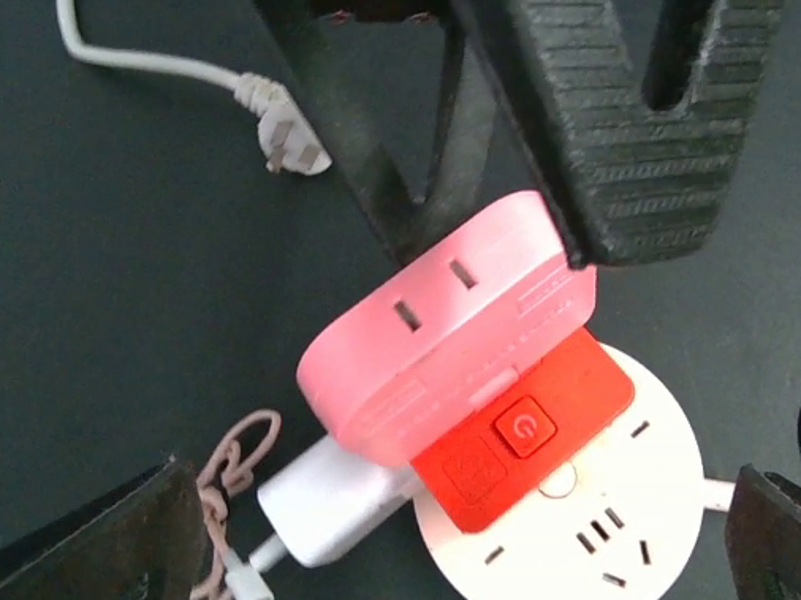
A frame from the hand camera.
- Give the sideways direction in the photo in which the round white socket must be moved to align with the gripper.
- left
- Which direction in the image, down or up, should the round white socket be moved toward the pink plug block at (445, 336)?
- up
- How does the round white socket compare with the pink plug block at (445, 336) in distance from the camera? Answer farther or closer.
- farther
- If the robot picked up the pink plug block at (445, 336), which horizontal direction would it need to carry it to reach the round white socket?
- right
